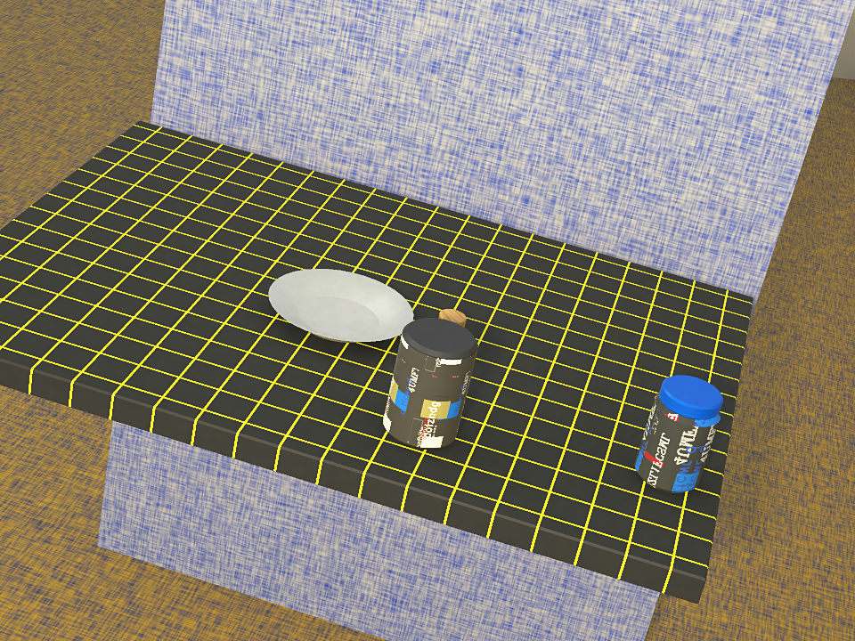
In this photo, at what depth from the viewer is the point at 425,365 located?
153.7cm

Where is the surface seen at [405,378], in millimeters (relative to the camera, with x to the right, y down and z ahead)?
(-21, 56, 1554)

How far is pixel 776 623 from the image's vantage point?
2.738m

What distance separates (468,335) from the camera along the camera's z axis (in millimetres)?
1572

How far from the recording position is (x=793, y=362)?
359.7 centimetres

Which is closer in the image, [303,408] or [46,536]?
[303,408]

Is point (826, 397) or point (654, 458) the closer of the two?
point (654, 458)

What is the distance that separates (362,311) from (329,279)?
0.191ft

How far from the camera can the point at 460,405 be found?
5.166ft

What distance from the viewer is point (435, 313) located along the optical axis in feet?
6.022

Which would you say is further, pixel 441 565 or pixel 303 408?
pixel 441 565

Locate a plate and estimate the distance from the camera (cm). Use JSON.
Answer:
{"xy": [340, 305], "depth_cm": 179.9}

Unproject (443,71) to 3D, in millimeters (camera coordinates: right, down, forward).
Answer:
(21, -319, 2093)

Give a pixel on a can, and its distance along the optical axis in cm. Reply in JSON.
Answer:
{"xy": [429, 383], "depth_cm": 154.4}

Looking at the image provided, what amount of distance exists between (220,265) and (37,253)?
20.0cm

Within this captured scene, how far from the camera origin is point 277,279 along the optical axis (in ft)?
5.865

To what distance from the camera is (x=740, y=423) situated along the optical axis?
10.869 ft

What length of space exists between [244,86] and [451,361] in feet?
2.534

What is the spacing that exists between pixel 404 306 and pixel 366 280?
64mm
